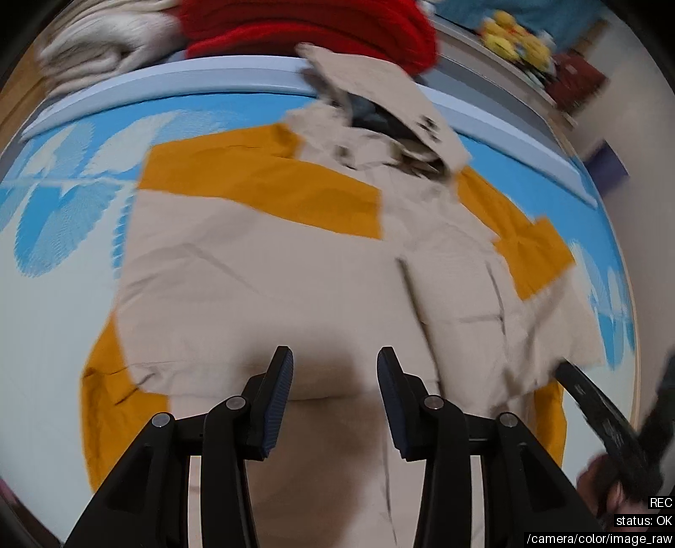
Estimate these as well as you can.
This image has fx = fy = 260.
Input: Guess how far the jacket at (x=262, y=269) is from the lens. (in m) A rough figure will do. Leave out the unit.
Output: 0.23
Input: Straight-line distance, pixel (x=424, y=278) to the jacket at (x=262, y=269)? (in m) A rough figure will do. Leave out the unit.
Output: 0.15
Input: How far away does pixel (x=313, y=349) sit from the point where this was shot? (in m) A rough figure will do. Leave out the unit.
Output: 0.22
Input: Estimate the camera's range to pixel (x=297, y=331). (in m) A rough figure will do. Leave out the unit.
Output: 0.22
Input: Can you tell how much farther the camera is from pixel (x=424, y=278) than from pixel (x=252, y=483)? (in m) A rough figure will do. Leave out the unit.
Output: 0.07
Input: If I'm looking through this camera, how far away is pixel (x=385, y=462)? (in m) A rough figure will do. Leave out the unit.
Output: 0.19
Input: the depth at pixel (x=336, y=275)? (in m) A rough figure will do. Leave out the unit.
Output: 0.25
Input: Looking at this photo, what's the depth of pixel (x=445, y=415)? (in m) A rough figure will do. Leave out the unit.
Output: 0.06
